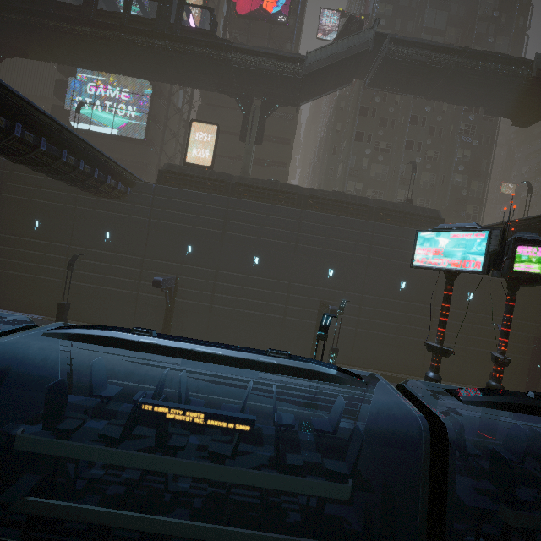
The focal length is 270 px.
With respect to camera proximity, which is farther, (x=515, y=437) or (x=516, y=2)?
(x=516, y=2)

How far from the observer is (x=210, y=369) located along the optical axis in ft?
21.6

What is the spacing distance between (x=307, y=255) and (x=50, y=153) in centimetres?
1703

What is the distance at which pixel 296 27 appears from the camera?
3091cm

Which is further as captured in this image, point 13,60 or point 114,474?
point 13,60

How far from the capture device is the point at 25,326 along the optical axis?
6.02m

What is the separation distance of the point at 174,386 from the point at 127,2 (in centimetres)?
2962

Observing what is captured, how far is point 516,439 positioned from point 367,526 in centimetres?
398

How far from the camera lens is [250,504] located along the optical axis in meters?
6.32

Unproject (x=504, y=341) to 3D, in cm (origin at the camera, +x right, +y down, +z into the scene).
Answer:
(877, 265, 1015)

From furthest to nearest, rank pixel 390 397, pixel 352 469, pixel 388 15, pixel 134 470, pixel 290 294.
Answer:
pixel 388 15 > pixel 290 294 > pixel 134 470 > pixel 390 397 > pixel 352 469

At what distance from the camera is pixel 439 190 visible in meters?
32.9

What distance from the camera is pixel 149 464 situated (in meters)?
4.43

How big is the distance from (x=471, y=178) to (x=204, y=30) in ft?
105

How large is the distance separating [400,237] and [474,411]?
12924mm

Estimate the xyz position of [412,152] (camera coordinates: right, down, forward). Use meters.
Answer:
(16.74, -13.86, 31.80)

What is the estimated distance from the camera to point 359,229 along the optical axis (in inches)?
866

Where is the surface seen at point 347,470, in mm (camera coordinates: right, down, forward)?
(1381, 3568, 4828)

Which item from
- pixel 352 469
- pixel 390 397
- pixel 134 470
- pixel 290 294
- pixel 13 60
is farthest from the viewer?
pixel 13 60

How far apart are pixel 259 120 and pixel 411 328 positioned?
2276 cm

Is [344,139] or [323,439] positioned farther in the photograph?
[344,139]

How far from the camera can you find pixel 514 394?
18.4ft

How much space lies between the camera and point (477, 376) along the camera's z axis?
884 inches
